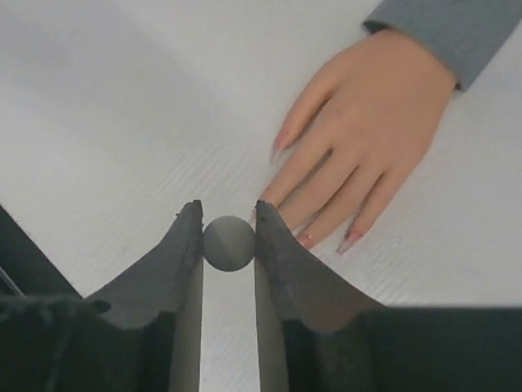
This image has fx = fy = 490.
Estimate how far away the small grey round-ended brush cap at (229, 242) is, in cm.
13.4
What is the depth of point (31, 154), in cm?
37.1
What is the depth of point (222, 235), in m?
0.14
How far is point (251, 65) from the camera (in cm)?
35.5
